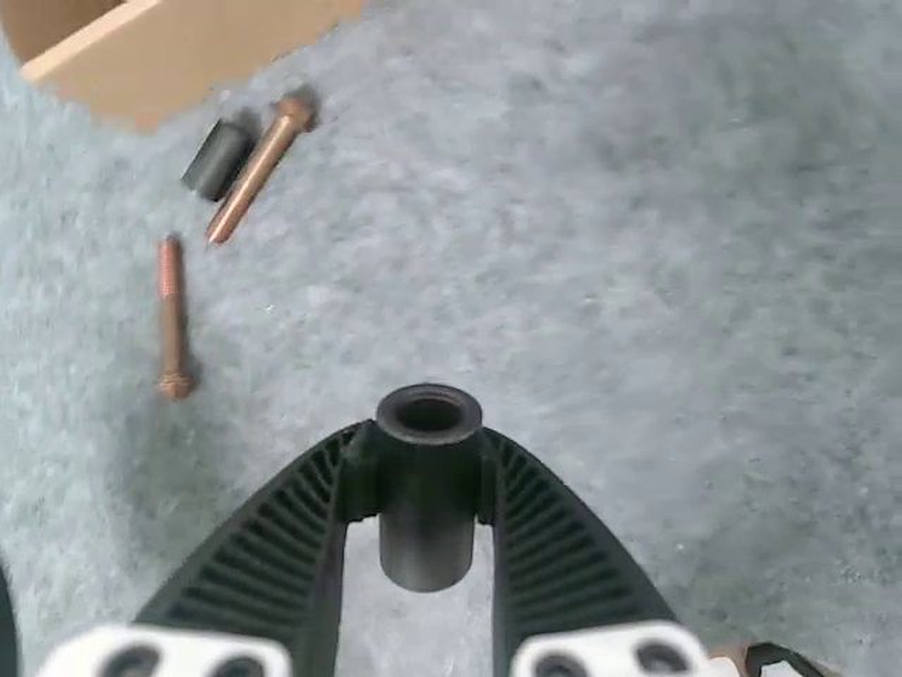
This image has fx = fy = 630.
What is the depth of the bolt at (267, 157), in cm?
29.0
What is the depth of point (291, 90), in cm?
28.8
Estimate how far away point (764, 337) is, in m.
0.25
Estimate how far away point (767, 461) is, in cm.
24.8
